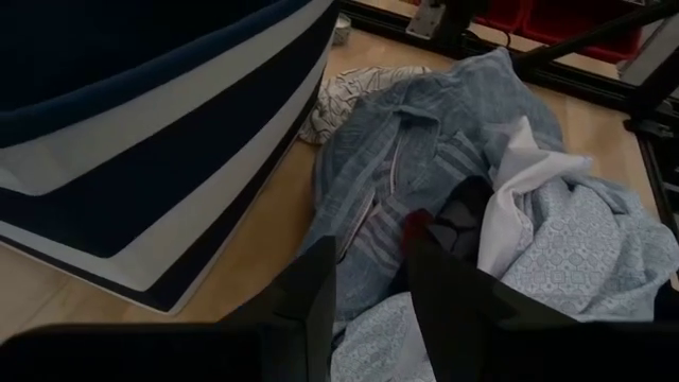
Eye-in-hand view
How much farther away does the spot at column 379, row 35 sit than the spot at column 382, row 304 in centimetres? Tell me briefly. The spot at column 379, row 35 is 43.9 cm farther back.
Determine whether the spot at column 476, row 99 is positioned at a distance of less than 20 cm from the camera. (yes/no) no
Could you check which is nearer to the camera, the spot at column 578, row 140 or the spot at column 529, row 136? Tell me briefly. That's the spot at column 529, row 136.
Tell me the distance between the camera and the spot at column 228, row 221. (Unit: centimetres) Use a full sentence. The camera is 31.5 cm from the spot at column 228, row 221.
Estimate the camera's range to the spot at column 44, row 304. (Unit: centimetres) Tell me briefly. Looks like 30.9 cm.
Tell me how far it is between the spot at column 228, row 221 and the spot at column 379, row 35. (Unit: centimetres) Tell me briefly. About 52.4 cm.
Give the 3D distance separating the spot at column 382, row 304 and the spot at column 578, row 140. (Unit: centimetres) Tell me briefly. approx 50.4 cm
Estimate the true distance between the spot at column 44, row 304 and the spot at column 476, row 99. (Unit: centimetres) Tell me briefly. Just about 46.0 cm.
